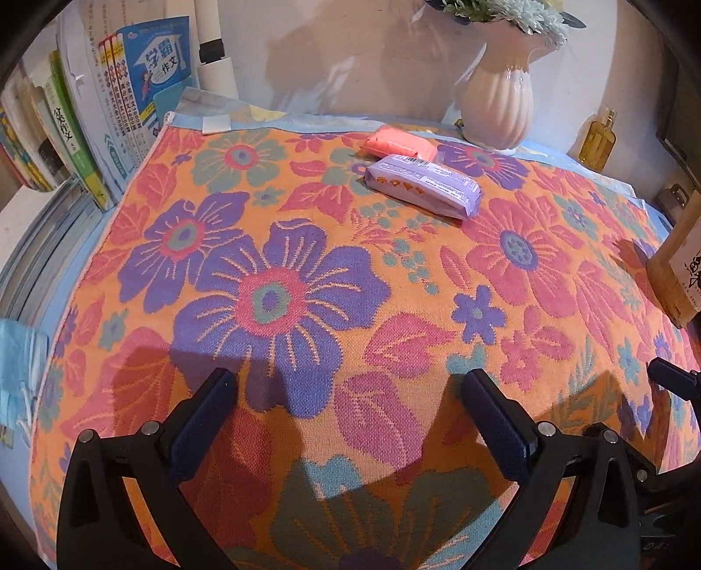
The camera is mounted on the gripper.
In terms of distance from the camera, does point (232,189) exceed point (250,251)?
yes
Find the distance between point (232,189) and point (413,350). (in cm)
18.3 centimetres
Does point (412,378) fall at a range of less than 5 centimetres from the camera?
no
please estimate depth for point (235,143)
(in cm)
22.7 centimetres
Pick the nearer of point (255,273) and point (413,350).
point (413,350)
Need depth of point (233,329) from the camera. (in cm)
12.3 centimetres
